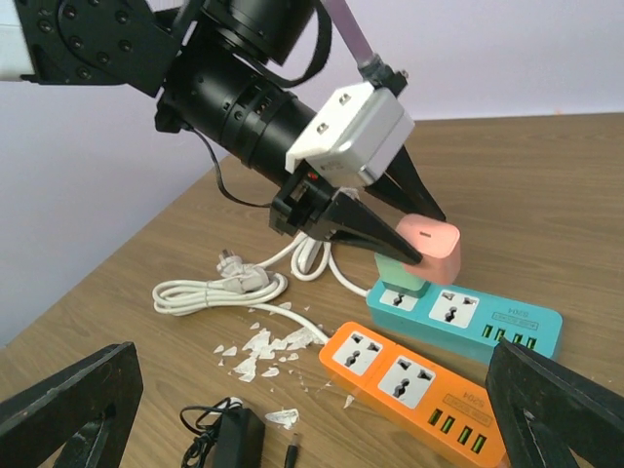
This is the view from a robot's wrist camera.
Operator: Camera's-eye view: which sideways move, right or left, would carry the gripper clear of the teal power strip near x=462, y=321?
Robot: left
Operator: Which of the pink plug or the teal power strip near x=462, y=321 sits with a smaller gap to the image's upper border?
Robot: the pink plug
Operator: If this photo were rotated 90 degrees clockwise, would the orange power strip near x=436, y=405 end up nearer the top or bottom?
Robot: bottom
